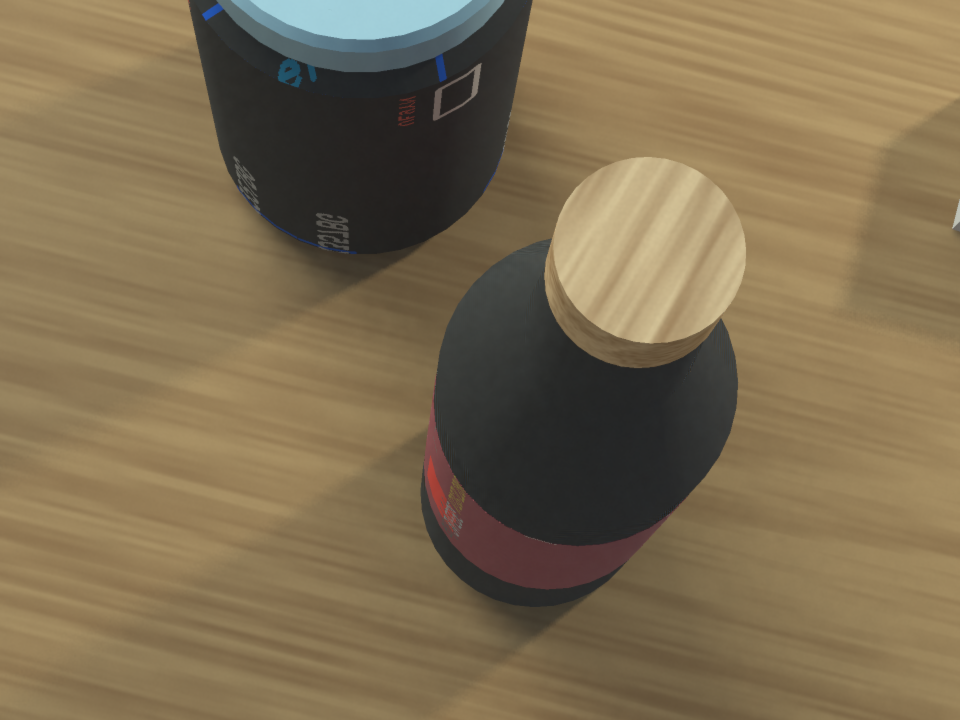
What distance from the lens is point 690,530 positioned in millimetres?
545

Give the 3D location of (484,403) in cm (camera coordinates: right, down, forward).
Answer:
(0.1, 0.8, 39.0)

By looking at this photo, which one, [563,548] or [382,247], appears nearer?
[563,548]

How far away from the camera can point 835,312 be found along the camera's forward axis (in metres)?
0.561

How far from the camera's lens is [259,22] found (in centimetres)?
41.9

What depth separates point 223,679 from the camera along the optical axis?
0.530m

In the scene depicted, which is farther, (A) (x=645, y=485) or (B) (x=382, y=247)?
(B) (x=382, y=247)

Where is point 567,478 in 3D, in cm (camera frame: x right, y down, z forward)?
(1.6, 2.2, 38.9)

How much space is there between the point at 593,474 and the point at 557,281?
74 mm

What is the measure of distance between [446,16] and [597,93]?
0.157 meters

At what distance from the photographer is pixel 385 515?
0.542 meters

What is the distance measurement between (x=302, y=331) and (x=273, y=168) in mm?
65

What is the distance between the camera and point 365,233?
0.533m

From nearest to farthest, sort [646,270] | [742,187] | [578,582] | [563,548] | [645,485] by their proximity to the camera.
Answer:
[646,270], [645,485], [563,548], [578,582], [742,187]

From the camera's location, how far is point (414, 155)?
0.479 meters

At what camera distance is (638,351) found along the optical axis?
1.059 ft

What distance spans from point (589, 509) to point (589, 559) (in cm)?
5.4
